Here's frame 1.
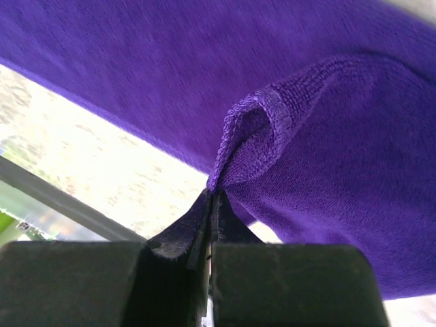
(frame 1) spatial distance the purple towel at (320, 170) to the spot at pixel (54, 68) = 20 cm
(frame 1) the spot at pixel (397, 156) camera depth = 14 cm
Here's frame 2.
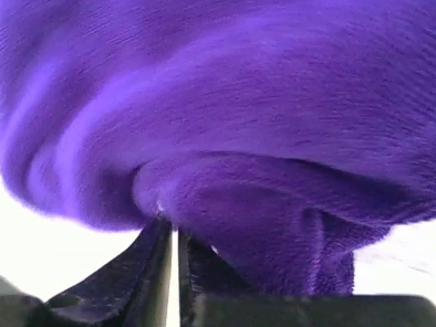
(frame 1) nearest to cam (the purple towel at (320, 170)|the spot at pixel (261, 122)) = the spot at pixel (261, 122)
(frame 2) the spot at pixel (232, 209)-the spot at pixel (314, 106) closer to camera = the spot at pixel (314, 106)
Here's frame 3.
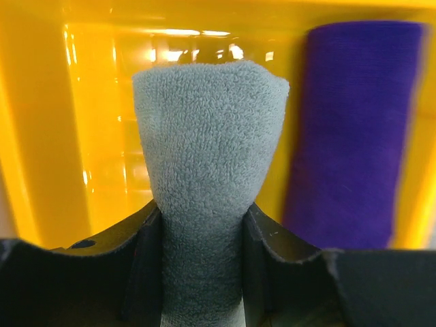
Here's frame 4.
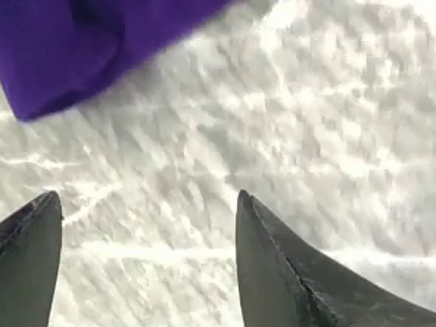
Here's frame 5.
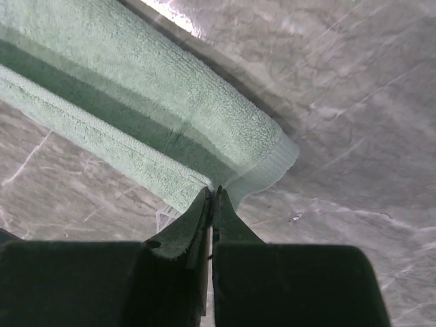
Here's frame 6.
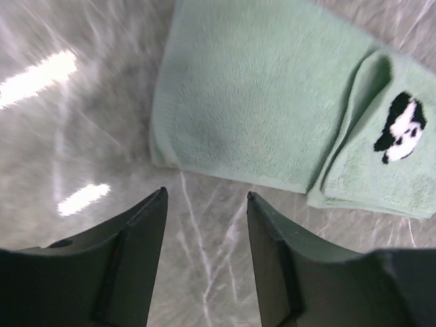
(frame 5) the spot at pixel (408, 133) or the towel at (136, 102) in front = the spot at pixel (408, 133)
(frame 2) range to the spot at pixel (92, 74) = 12 cm
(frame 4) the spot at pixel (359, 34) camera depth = 24 cm
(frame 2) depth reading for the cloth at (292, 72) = 10 cm
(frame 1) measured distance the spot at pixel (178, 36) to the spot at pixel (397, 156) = 13 cm
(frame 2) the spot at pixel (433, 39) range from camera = 9 cm
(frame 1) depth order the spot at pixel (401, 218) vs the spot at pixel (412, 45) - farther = the spot at pixel (401, 218)
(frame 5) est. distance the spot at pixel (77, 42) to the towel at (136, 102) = 5 cm
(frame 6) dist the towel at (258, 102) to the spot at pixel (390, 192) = 17 cm
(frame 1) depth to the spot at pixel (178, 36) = 14 cm
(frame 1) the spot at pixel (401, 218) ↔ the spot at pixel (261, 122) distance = 11 cm
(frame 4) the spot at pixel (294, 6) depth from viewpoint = 24 cm
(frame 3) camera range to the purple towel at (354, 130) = 15 cm
